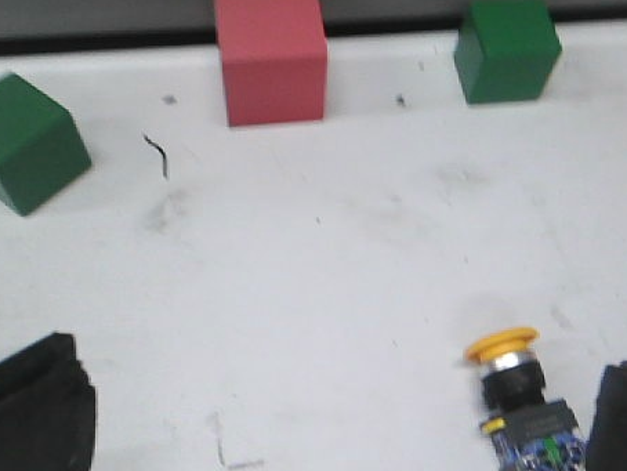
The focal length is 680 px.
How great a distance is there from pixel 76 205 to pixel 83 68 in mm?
103

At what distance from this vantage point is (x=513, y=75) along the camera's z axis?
41.3 centimetres

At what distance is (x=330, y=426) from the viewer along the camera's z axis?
329mm

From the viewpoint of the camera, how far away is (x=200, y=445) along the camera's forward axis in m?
0.32

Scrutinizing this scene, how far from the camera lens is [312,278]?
369 mm

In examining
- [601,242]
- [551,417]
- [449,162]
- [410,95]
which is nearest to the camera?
[551,417]

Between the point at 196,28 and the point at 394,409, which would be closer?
the point at 394,409

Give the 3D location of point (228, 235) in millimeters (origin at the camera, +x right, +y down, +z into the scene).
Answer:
(-47, 0, 382)

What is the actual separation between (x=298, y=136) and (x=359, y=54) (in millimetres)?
82

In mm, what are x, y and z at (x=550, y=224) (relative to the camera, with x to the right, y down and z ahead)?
(139, -7, 389)

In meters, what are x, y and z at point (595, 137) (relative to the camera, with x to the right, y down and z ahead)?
(0.180, -0.063, 0.424)

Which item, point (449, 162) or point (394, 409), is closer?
point (394, 409)

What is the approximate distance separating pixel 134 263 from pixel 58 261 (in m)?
0.04

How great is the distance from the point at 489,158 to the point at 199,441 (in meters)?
0.23

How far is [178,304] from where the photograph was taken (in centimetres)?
36.0

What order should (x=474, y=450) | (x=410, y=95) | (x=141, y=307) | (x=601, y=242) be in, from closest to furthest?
(x=474, y=450) < (x=141, y=307) < (x=601, y=242) < (x=410, y=95)

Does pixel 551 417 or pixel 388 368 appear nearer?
pixel 551 417

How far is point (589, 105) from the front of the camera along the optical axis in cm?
43.8

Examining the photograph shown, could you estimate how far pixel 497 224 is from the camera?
0.39m

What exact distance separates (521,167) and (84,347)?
26.8 cm

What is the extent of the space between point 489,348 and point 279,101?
18.7 centimetres

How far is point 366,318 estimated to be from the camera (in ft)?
1.17

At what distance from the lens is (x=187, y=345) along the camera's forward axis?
349 millimetres
